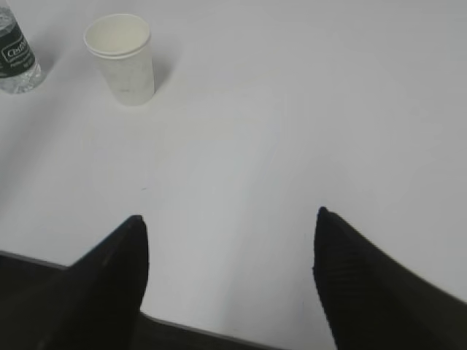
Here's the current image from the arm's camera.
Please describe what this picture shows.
The picture shows a largely empty white tabletop with a white cup and a partly visible labelled bottle near the upper left, while two dark gripper fingers extend into view from the bottom.

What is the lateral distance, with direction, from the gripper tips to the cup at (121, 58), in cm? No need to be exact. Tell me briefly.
Maybe 11 centimetres to the left.

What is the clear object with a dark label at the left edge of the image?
A plastic bottle

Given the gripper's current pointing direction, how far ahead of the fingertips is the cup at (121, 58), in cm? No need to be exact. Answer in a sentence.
That'd be 31 centimetres.

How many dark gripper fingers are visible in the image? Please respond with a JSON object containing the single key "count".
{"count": 2}

